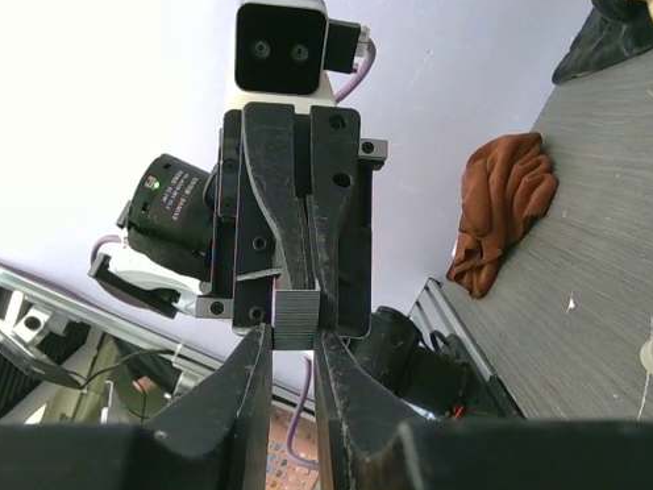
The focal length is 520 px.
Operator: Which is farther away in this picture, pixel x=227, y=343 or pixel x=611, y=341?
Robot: Pixel x=227, y=343
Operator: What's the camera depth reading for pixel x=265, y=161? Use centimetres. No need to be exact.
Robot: 21 cm
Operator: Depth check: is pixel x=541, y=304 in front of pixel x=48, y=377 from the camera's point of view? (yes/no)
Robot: Yes
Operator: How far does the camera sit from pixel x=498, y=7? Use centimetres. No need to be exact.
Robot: 74 cm
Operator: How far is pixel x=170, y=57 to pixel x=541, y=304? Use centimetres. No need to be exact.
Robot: 57 cm
